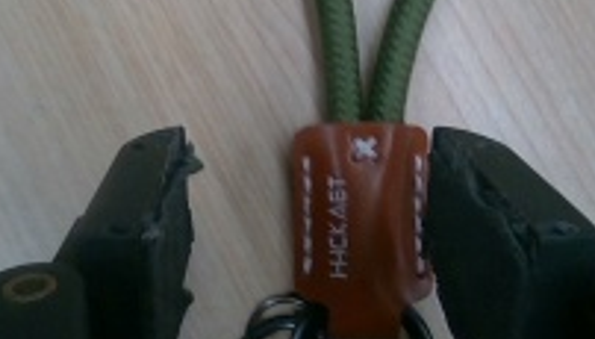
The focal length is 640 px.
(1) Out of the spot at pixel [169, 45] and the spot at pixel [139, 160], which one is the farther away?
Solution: the spot at pixel [169, 45]
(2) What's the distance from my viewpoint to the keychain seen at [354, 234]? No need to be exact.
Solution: around 0.12 meters
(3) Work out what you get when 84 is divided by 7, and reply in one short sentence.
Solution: 84 divided by 7 is 12.
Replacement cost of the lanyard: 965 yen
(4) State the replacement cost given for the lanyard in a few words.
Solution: 965 yen
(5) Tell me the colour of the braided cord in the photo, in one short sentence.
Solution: The braided cord is green.
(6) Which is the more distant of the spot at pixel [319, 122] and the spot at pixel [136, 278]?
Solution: the spot at pixel [319, 122]
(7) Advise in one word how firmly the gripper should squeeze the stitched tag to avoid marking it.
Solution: Gently
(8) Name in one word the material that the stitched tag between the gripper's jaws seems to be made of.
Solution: Leather
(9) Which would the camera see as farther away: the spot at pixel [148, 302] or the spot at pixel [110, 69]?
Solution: the spot at pixel [110, 69]
